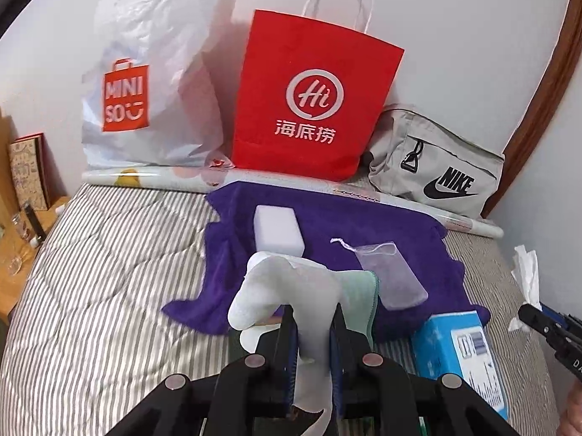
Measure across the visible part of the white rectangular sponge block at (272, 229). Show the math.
Real span: about 5.7 cm
Edges: (253, 227), (300, 233)
Span in pixels = sqrt((300 - 253)^2 + (233 - 227)^2) = 47 px
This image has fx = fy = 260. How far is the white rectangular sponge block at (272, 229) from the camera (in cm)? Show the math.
Depth = focal length * real span / span in pixels = 260 * 5.7 / 47 = 31.5 cm
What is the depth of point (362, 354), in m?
0.081
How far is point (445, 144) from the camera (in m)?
0.420
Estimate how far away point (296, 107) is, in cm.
35.3
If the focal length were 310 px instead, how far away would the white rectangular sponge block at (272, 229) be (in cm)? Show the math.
Depth = focal length * real span / span in pixels = 310 * 5.7 / 47 = 37.6 cm
